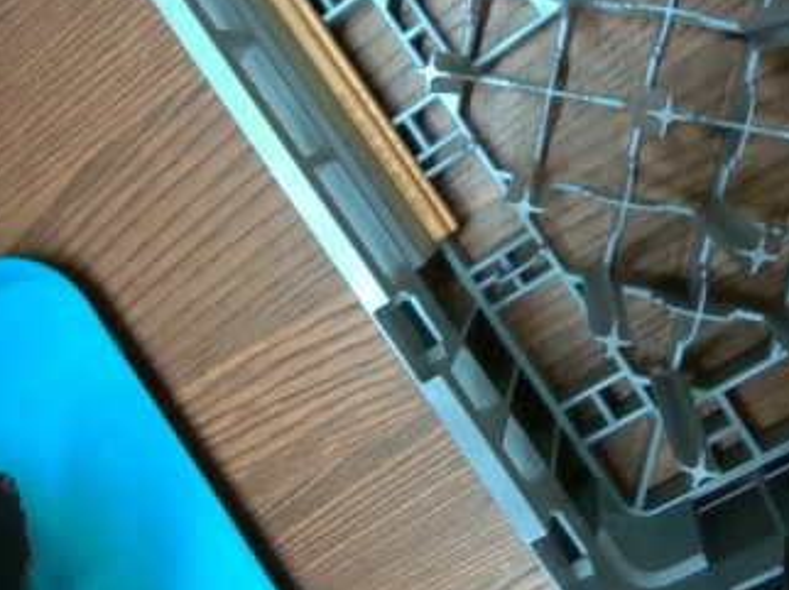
[INFO] TCP lateral offset to the grey dish rack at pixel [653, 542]: 100 millimeters to the right.
[INFO] the grey dish rack z distance from camera: 323 millimeters.
[INFO] Image-frame vertical shift to point the gripper at the grey dish rack: Down.
